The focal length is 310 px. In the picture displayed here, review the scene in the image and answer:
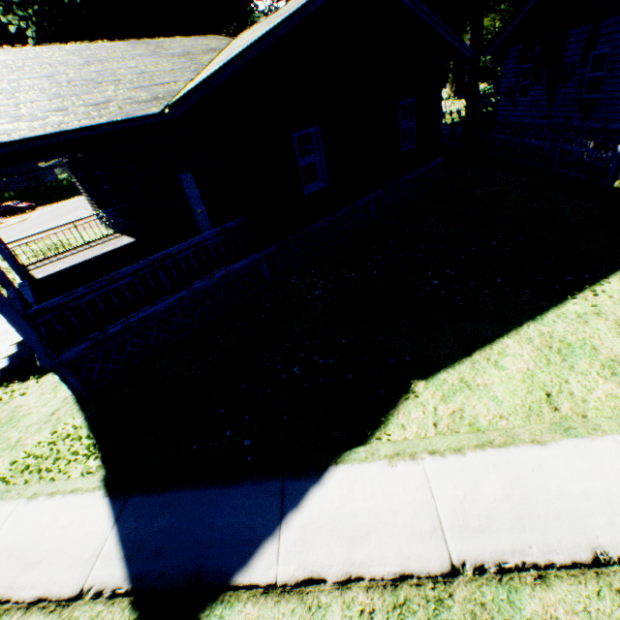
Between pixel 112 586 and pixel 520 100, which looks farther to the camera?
pixel 520 100

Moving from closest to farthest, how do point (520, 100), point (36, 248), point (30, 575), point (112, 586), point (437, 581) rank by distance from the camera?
point (437, 581) → point (112, 586) → point (30, 575) → point (520, 100) → point (36, 248)

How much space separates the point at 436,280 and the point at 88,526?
25.2 ft

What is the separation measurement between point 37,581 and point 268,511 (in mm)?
2796

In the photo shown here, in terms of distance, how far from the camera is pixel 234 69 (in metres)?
6.17

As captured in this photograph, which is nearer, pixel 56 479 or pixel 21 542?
pixel 21 542

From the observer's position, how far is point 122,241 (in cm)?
1300

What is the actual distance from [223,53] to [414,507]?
34.9ft

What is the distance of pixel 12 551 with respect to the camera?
398cm

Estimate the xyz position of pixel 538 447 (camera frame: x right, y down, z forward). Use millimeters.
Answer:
(2744, 1649, 3729)

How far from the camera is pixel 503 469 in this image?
142 inches

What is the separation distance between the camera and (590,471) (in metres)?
3.41

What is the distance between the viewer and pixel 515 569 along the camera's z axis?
2.88 metres

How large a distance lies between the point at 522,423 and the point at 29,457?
7.86 meters

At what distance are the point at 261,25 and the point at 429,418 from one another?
10829 millimetres

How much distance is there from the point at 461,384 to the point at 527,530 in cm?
202

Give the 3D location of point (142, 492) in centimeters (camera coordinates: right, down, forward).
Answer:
(-231, 253, 429)

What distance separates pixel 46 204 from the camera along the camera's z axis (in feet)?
155

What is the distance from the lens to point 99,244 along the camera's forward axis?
13438 mm

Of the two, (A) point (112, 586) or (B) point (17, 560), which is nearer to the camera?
(A) point (112, 586)

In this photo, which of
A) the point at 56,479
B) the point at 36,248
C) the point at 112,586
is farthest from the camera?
the point at 36,248

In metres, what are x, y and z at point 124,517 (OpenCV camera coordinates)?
(-2.42, 2.72, 4.05)

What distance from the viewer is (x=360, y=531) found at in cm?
338
